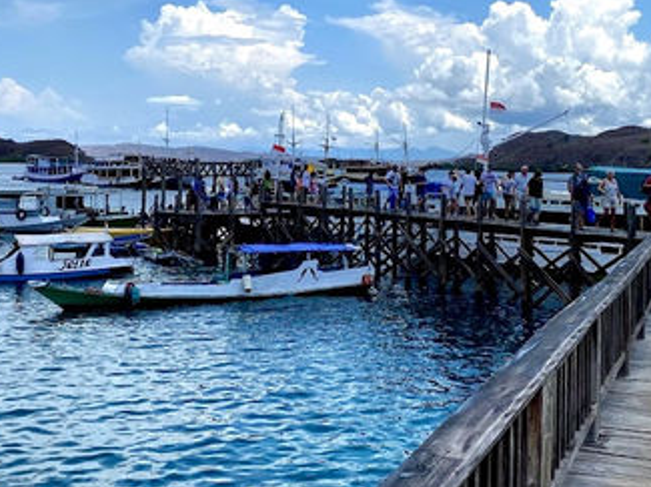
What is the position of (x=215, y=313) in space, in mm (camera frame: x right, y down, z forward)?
(-3840, 2424, 29609)

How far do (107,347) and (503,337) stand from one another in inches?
481

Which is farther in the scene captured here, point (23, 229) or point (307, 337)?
point (23, 229)

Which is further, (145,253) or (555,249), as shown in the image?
(145,253)

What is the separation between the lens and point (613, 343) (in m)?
7.37

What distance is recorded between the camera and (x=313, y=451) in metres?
15.2

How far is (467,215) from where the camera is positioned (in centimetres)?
3470

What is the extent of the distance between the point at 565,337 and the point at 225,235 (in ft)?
154

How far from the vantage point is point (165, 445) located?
1553 centimetres

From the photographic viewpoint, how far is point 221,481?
45.2 feet

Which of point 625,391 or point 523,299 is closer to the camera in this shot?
point 625,391

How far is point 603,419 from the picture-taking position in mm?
6904

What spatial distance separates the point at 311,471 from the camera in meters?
14.2

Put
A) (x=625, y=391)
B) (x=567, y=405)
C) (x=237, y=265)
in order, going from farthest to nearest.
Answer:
1. (x=237, y=265)
2. (x=625, y=391)
3. (x=567, y=405)

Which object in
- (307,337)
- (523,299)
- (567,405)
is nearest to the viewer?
(567,405)

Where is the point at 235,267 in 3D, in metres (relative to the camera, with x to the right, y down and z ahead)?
(-4.03, 1.03, 37.67)

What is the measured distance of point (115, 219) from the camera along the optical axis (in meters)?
60.8

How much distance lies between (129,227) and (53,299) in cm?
2939

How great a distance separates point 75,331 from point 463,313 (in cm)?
1359

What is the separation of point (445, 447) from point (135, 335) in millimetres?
24138

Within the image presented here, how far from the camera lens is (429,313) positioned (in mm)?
30423

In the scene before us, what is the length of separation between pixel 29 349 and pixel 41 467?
35.2 ft

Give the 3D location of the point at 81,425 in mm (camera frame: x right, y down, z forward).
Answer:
(-4770, 3539, 16940)
